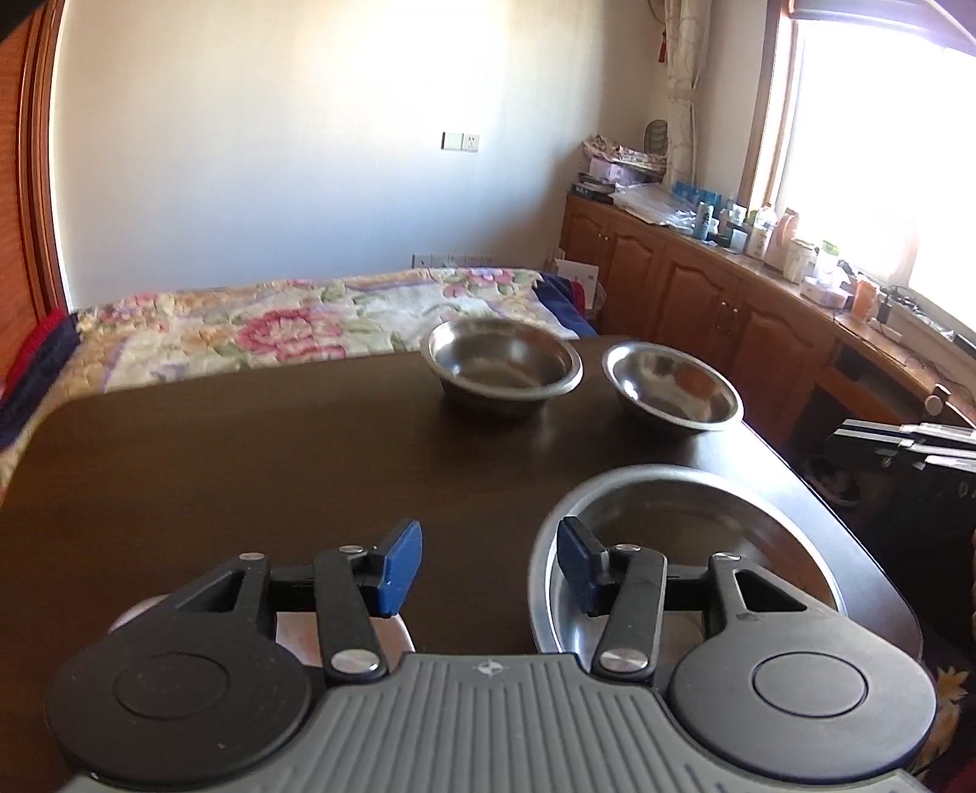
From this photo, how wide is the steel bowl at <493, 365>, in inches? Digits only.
5
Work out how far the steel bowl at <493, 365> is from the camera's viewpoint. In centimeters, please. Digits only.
41
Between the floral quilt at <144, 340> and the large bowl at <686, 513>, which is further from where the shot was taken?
floral quilt
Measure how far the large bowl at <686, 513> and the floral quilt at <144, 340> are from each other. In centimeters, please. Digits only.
117
